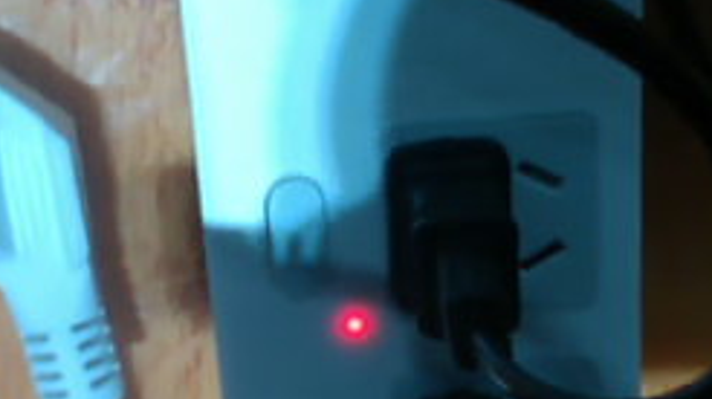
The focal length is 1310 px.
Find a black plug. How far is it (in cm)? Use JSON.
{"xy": [444, 174], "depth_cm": 19.6}
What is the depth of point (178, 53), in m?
0.230
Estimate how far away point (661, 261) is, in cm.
24.2
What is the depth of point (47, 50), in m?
0.229
